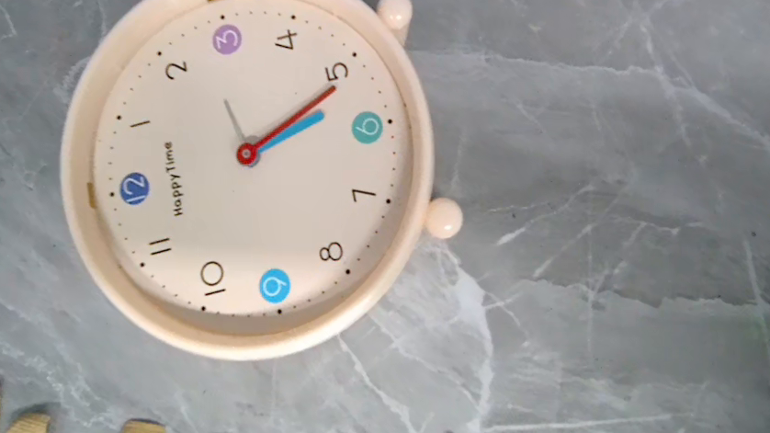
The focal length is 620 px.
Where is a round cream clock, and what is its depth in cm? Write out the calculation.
Location: (244, 171)
Edge pixels: (64, 205), (428, 117)
Size in pixels = √((428 - 64)² + (205 - 117)²) = 374 px
Actual size ≈ 12.1 cm
Distance = focal length × actual size / size in pixels = 620 × 12.1 / 374 = 20.1 cm
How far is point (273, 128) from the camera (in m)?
0.210
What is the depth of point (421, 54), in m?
0.240
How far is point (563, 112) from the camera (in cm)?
23.2
